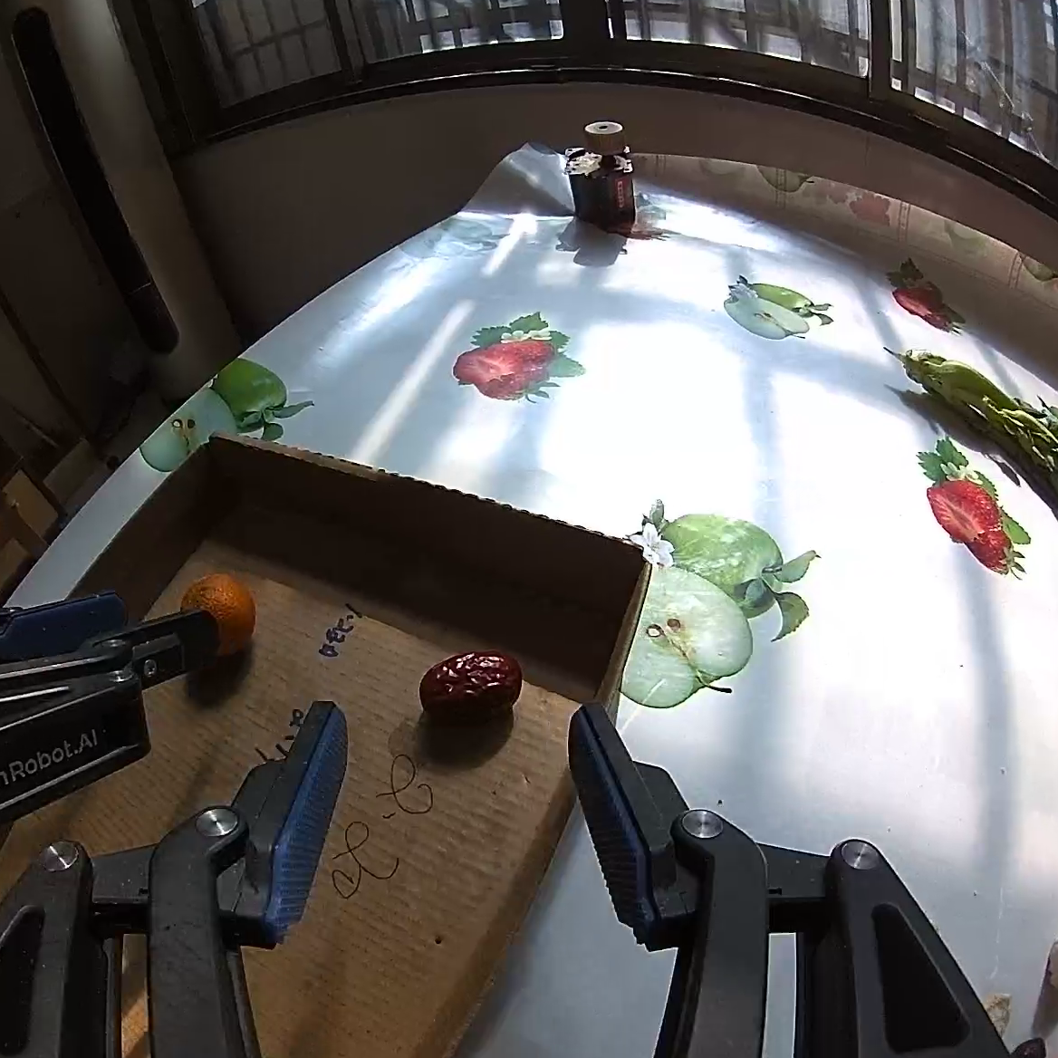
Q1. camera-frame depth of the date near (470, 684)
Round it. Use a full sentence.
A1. The date near (470, 684) has a depth from the camera of 16cm.

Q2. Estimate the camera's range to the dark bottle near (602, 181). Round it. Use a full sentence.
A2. The z-distance from the camera to the dark bottle near (602, 181) is 37cm.

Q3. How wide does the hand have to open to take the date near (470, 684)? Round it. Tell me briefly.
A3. The date near (470, 684) measures 3cm across.

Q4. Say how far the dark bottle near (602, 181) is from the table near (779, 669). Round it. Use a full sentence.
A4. In the real scene, the dark bottle near (602, 181) and the table near (779, 669) are separated by 41cm, point to point.

